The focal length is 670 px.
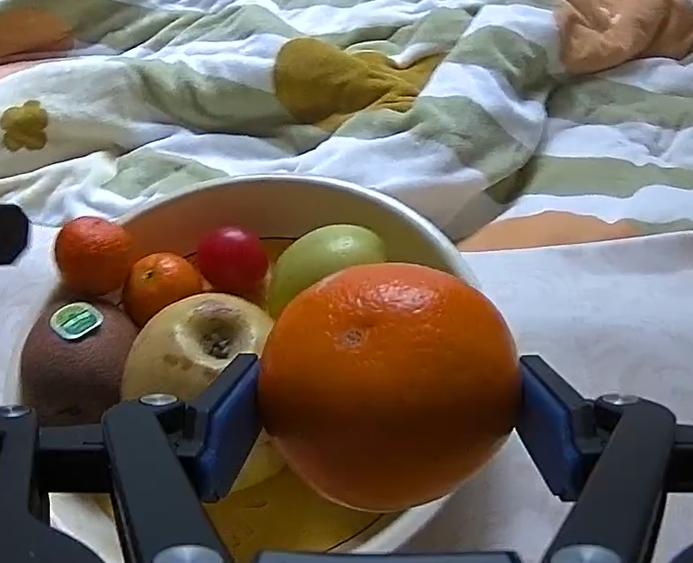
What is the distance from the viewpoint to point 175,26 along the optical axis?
785mm

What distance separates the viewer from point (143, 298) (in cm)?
27.3

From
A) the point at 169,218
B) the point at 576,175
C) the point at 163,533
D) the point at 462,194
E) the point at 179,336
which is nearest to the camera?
the point at 163,533

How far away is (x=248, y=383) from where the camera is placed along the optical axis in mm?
125

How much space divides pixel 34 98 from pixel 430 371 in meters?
0.715

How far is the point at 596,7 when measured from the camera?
713mm

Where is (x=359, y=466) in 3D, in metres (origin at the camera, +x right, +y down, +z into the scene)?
(0.002, 0.033, 0.119)

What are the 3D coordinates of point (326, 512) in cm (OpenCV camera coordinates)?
(-0.8, 8.4, 23.5)

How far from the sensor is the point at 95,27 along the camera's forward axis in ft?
2.634

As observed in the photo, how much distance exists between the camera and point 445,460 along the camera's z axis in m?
0.119

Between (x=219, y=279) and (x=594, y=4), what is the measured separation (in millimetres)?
635

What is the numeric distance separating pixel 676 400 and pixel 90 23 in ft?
2.688

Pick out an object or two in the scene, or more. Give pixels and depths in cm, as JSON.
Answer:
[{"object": "kiwi", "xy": [76, 354], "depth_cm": 24.2}, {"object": "yellow apple", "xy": [194, 344], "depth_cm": 22.2}, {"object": "rumpled striped duvet", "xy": [375, 32], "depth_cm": 77.8}]

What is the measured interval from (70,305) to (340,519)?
0.438 feet

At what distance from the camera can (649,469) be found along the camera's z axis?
0.250 feet

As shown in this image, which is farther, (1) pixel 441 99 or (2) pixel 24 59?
(2) pixel 24 59

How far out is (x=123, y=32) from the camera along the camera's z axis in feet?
2.621

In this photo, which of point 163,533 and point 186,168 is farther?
point 186,168
